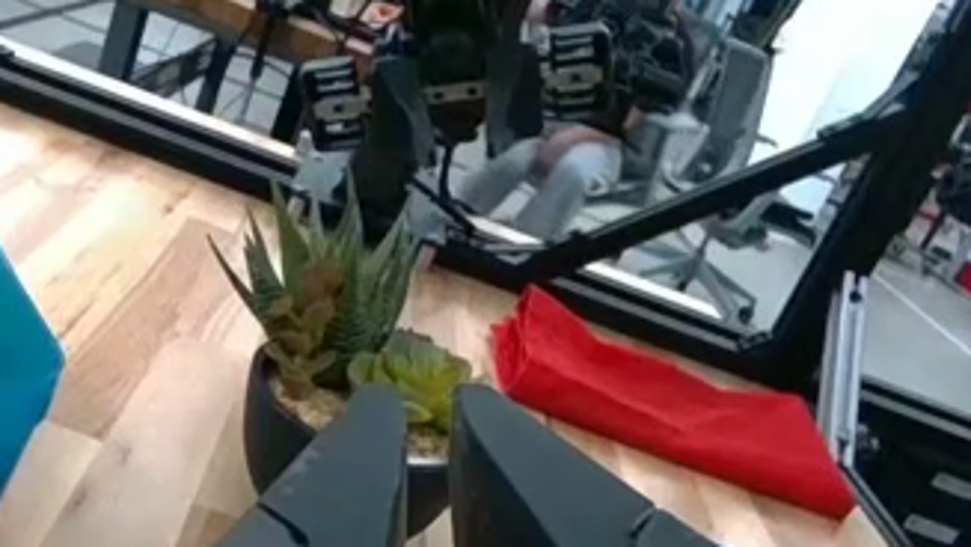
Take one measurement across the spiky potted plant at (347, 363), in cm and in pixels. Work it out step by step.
Actual size ~ 7.1 cm
Endpoints: (249, 377), (419, 353)
Apparent size = sqrt((419 - 249)**2 + (377 - 353)**2) = 172 px
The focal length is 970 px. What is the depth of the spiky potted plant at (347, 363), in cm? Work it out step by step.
Distance from the camera = focal length * actual size / apparent size = 970 * 7.1 / 172 = 40.0 cm
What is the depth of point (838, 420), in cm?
70.5
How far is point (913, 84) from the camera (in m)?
0.706
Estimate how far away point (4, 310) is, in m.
0.361
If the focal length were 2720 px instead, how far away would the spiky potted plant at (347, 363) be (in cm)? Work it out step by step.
Distance from the camera = focal length * actual size / apparent size = 2720 * 7.1 / 172 = 112.3 cm
